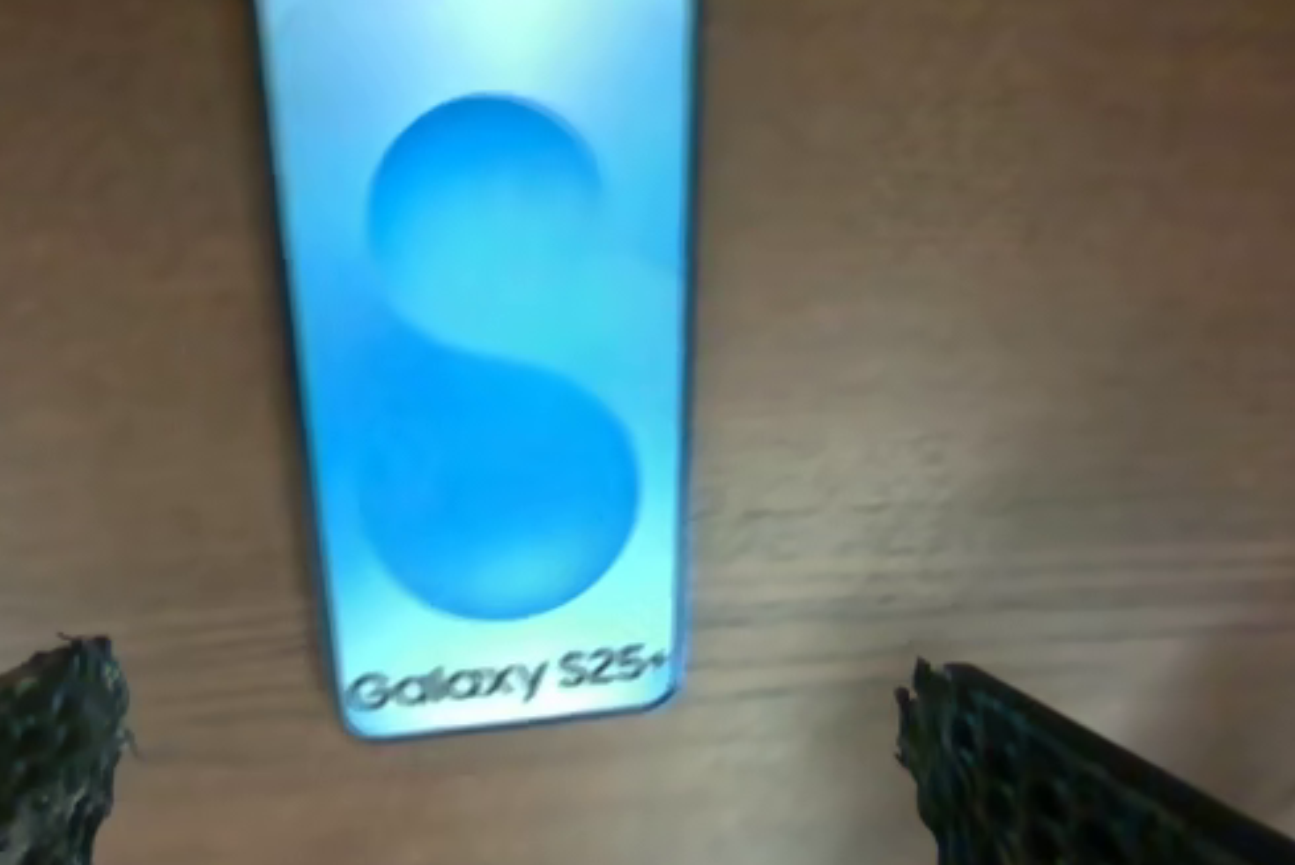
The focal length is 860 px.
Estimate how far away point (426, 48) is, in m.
0.144
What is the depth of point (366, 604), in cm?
17.5
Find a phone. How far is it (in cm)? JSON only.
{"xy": [479, 54], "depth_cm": 14.6}
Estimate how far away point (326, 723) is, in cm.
19.1
